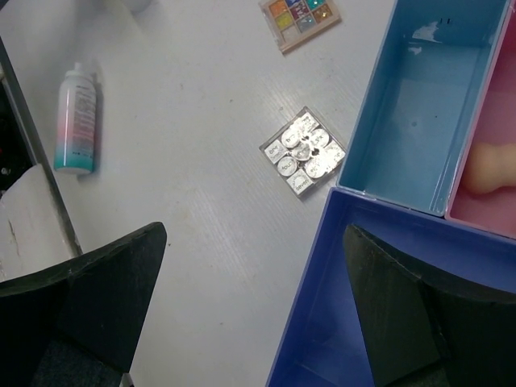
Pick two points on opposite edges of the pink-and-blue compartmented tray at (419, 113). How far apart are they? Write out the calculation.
True span ≈ 7.6 cm
Opposite edges: (371, 76), (478, 110)
Span in the image = √((478 - 371)² + (110 - 76)²) = 112 px
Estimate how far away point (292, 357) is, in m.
0.27
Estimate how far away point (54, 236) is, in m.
0.43
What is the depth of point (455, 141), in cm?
26.7
